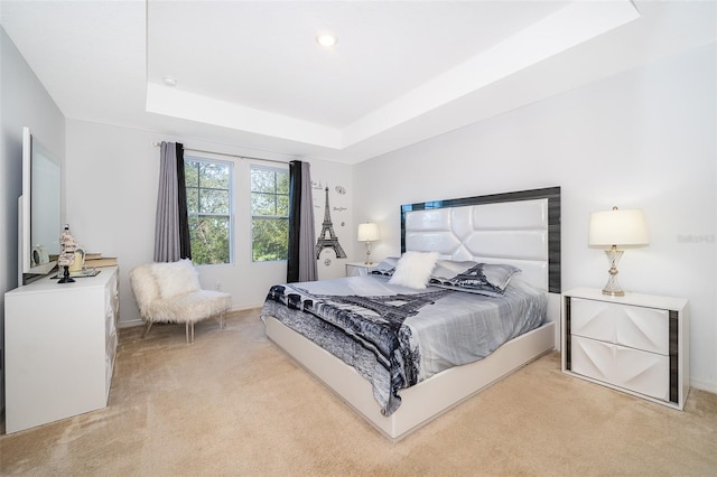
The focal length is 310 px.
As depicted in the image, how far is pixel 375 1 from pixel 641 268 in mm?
2934

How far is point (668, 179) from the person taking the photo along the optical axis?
2396 mm

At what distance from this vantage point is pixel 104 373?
6.85ft

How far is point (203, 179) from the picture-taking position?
14.6ft

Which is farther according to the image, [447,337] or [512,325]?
[512,325]

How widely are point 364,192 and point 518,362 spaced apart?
3.71 meters

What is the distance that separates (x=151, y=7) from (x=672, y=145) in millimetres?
3991

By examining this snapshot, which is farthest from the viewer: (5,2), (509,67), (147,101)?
(147,101)

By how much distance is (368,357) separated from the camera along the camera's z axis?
75.4 inches

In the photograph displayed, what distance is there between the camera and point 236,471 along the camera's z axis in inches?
60.2

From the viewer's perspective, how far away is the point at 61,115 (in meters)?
3.33

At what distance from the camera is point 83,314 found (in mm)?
2035

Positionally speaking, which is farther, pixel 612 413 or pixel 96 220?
pixel 96 220

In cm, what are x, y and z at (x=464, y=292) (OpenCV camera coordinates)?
(101, 52, 291)

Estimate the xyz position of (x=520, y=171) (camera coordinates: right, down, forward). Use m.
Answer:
(1.74, -0.71, 3.28)

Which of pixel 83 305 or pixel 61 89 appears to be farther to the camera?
pixel 61 89

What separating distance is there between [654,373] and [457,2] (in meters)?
2.90

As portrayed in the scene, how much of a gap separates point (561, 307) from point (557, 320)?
1.96ft

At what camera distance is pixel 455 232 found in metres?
3.82

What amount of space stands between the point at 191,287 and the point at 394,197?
10.2ft

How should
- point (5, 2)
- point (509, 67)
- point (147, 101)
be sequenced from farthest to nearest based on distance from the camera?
1. point (147, 101)
2. point (509, 67)
3. point (5, 2)

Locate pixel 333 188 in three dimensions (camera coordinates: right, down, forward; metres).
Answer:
(-0.46, -0.91, 5.59)

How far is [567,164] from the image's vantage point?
294 cm
